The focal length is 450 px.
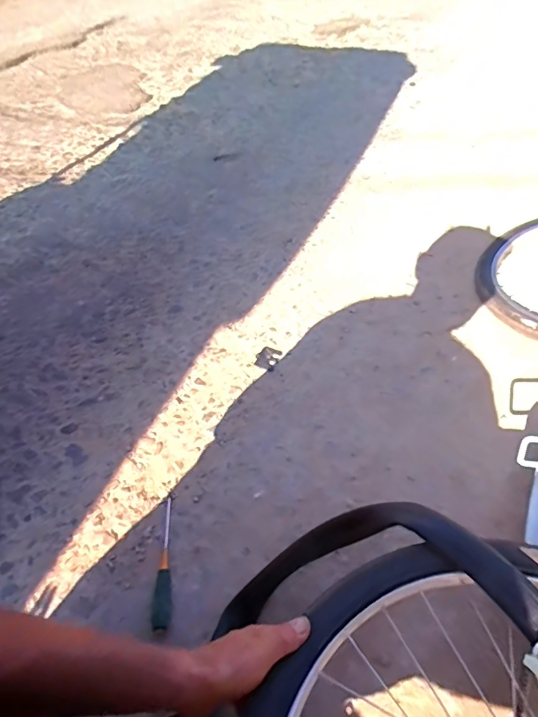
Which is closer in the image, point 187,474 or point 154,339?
point 187,474

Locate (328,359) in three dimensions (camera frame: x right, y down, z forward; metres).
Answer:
(0.127, 0.002, 0.962)

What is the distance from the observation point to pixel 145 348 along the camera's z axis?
1.014 m

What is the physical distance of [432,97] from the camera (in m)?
1.833

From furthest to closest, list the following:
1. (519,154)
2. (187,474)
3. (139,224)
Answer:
(519,154) → (139,224) → (187,474)

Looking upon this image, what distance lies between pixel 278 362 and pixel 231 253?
0.410 m

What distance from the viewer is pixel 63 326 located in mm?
1056

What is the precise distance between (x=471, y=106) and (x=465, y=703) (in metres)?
1.918

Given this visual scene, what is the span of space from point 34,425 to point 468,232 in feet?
3.834

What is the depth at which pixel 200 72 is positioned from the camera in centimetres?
228.3

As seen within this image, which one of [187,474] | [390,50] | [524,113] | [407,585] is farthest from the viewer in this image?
[390,50]

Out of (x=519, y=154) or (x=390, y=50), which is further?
(x=390, y=50)

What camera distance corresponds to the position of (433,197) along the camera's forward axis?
1.365 meters

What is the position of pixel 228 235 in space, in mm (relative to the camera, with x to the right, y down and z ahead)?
(-113, -346, 1270)

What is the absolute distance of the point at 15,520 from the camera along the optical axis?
2.454 ft

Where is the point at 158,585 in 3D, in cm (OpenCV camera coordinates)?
(-16.4, 33.7, 66.9)

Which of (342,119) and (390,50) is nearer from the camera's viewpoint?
(342,119)

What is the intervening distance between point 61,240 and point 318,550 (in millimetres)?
1133

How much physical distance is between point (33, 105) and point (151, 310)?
5.734 feet

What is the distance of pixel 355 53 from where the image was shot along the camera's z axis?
226.0 centimetres

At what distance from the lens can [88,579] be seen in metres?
0.687

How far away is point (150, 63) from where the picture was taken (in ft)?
7.962

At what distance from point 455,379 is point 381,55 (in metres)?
2.016
